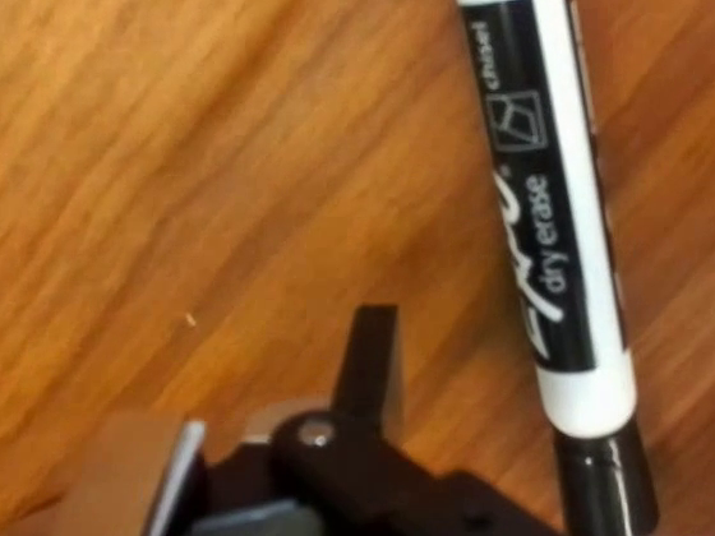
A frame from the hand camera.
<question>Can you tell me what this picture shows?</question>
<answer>A black and white Expo dry-erase marker lies on a wood-grain surface, with dark gripper parts visible at the bottom.</answer>
<question>dist the Expo dry-erase marker at (x=549, y=178) to the surface at (x=307, y=130)? Use cm.</question>
<answer>4.4 cm.</answer>
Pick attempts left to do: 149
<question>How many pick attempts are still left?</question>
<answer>149 pick attempts</answer>
<question>From where the camera is, is the surface at (x=395, y=342) the more distant one compared to the surface at (x=575, y=508)? Reply YES or NO.</question>
<answer>NO.</answer>
<question>Identify whichever of the surface at (x=73, y=354) and the Expo dry-erase marker at (x=549, y=178) lies farther from the camera.</question>
<answer>The surface at (x=73, y=354).</answer>
<question>Work out how far the surface at (x=575, y=508) is from the surface at (x=73, y=354). Use cm.</question>
<answer>10.1 cm.</answer>
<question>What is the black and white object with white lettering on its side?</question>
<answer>An Expo dry-erase marker</answer>
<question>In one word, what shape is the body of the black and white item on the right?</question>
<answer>Cylindrical</answer>
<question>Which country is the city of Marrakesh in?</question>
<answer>Morocco</answer>
